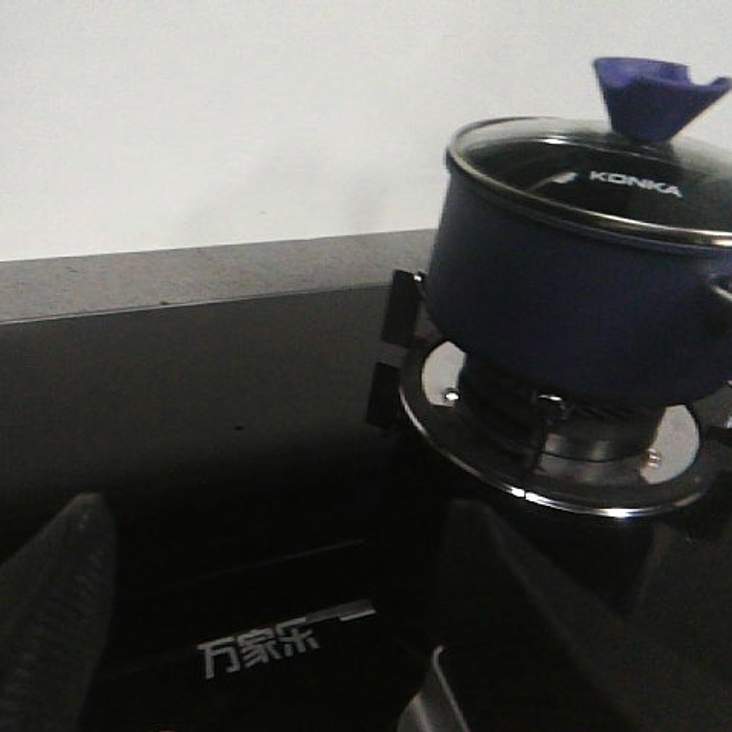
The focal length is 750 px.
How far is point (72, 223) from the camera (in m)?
0.55
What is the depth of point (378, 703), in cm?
27.6
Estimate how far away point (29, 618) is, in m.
0.08
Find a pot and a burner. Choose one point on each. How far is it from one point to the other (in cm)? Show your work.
Pot: pixel (598, 268), depth ≈ 30.2 cm
Burner: pixel (553, 451), depth ≈ 38.6 cm
Difference across the image ≈ 8.7 cm
Depth difference = 38.6 - 30.2 = 8.4 cm
Distance = √(difference across the image² + depth difference²) = √(8.7² + 8.4²) = 12.1 cm
